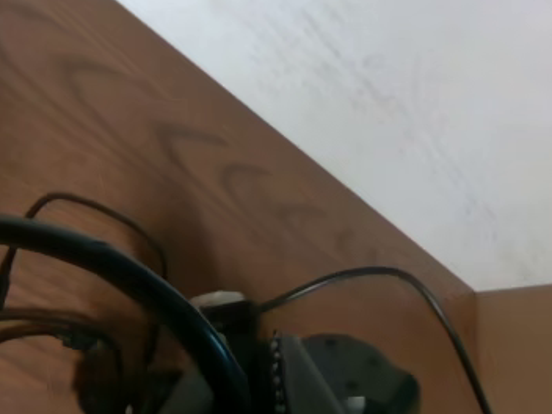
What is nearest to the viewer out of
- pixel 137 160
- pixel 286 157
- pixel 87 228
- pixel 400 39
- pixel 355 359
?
pixel 355 359

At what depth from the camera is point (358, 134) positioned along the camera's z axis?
65.3cm

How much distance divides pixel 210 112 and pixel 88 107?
15.8 cm

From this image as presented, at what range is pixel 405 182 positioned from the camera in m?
0.752

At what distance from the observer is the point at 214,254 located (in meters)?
0.527

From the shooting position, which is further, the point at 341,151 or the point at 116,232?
the point at 341,151

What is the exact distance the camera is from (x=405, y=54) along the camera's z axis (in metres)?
0.515

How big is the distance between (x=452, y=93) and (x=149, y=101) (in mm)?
327

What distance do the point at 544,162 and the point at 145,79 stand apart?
0.515 m

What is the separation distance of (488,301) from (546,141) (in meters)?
0.578

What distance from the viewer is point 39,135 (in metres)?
0.393

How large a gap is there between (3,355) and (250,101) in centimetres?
38.3

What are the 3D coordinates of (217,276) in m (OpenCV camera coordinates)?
(-0.061, 0.071, 0.525)

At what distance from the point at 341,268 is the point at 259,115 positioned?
0.247m

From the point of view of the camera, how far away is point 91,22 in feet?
1.485

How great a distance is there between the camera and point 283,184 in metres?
0.649

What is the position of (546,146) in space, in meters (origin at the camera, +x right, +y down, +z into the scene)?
(0.333, -0.075, 0.639)

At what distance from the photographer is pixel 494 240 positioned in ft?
2.970

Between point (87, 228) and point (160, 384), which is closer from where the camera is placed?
point (160, 384)

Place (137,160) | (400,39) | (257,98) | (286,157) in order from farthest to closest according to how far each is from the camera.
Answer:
(286,157) → (257,98) → (400,39) → (137,160)

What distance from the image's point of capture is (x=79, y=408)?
382 mm

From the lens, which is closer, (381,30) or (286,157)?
(381,30)

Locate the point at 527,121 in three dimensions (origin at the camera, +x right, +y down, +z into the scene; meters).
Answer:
(0.291, -0.100, 0.597)
